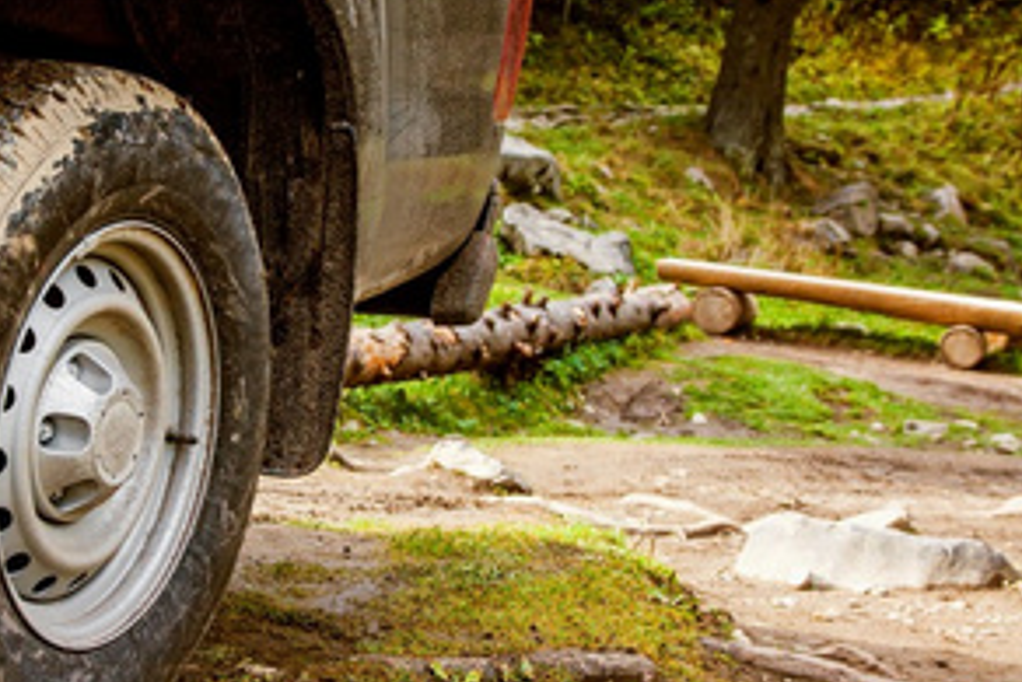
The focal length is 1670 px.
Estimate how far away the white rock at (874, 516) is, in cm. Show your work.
Edge pixels: (844, 519), (912, 527)
True size ~ 27.2 cm
Size in pixels = sqrt((912 - 844)**2 + (527 - 519)**2) = 68 px
Distance = focal length * true size / size in pixels = 1670 * 27.2 / 68 = 668.0 cm
